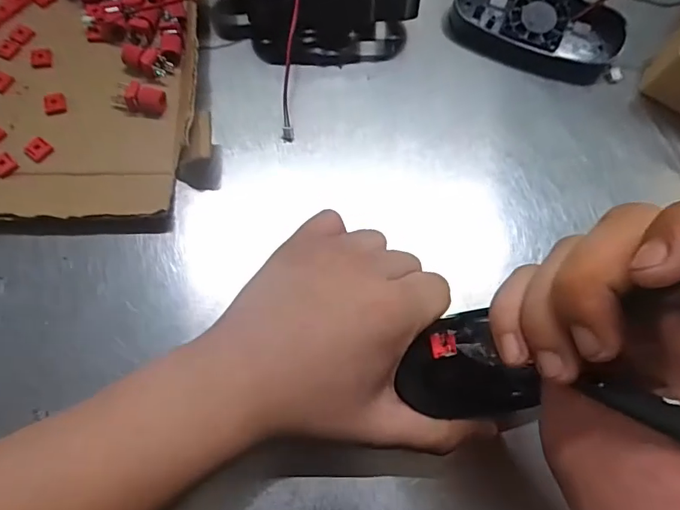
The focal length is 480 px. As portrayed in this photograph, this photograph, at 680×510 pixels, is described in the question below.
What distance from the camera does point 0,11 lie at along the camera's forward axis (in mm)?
324

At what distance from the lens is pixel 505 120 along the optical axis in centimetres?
33.3

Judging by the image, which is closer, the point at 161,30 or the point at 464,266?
the point at 464,266

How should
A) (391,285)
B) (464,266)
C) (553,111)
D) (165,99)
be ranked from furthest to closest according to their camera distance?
1. (553,111)
2. (165,99)
3. (464,266)
4. (391,285)

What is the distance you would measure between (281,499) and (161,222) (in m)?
0.164

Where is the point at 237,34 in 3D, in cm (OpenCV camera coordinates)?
(-7.6, -16.2, 34.7)

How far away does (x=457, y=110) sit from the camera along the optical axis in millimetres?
332

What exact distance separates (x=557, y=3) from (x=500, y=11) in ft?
0.119

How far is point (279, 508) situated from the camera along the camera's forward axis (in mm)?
233

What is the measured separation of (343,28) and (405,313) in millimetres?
231

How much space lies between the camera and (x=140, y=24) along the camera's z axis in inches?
12.47

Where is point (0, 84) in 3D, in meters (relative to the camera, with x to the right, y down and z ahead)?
(-0.227, -0.114, 0.300)

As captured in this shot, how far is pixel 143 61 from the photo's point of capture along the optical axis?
0.307 metres

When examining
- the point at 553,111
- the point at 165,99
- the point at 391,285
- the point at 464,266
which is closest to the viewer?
the point at 391,285

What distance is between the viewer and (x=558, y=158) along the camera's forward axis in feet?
1.068

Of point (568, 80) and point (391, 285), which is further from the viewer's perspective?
point (568, 80)

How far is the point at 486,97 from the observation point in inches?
13.33

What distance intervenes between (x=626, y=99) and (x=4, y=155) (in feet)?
1.352

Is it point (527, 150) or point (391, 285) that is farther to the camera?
point (527, 150)

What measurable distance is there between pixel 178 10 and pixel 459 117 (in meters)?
0.207

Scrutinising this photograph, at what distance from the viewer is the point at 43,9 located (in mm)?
328

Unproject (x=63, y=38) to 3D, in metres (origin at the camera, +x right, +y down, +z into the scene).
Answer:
(-0.195, -0.153, 0.321)
